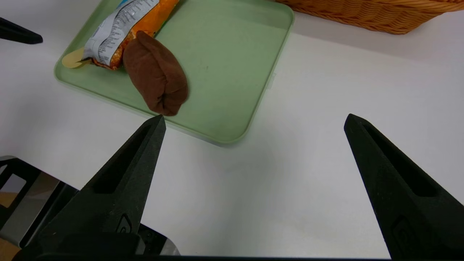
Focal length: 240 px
Tapping the brown cloth at (152, 65) on its left edge sends it which way, toward the centre or away from the centre of the image?

toward the centre

Going by the picture, should the snack packet at (139, 15) be shifted left or right to make it less off-centre?

right

Splitting the image down the middle, would the left piece hold less or more of the brown cloth at (152, 65) than the right piece?

more

